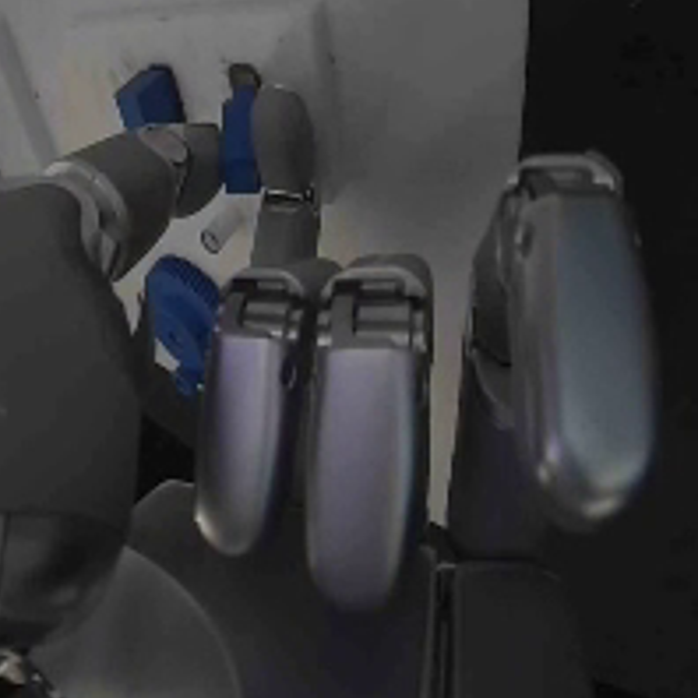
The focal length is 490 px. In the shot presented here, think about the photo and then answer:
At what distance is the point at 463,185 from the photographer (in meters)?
0.13

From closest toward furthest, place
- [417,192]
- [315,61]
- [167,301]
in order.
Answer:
[315,61], [417,192], [167,301]

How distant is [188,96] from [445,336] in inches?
4.34

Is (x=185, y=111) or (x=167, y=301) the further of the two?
(x=167, y=301)

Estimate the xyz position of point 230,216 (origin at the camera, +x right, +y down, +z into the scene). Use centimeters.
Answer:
(-4.4, -4.0, 17.7)

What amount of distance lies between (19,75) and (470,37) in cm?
22.1

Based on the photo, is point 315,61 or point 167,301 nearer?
point 315,61

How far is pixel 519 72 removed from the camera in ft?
0.35

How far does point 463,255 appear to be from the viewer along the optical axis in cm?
14.7

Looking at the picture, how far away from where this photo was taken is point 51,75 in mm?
183

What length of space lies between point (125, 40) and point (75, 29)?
0.100ft

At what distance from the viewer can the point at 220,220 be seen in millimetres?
175

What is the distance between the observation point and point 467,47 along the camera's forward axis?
10.7cm

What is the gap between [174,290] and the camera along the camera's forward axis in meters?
0.23

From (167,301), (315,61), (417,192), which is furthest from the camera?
(167,301)

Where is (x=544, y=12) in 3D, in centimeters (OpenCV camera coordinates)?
(4.9, -5.6, 9.7)

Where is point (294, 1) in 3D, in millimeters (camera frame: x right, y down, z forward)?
(-11, -71, 111)

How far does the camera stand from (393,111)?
12.6 centimetres

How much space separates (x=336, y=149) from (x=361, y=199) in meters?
0.02

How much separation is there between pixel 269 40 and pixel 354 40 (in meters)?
0.02

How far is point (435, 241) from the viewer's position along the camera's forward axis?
0.15m

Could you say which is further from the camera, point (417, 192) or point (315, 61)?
point (417, 192)
